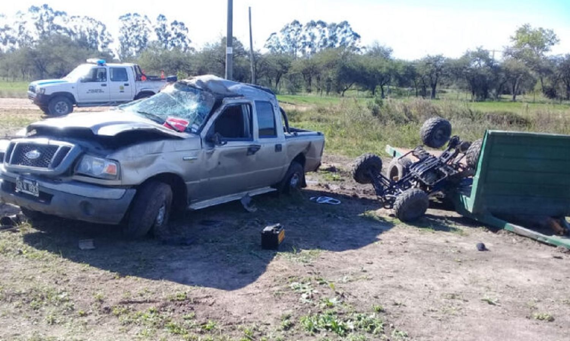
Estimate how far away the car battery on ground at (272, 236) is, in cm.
632.0
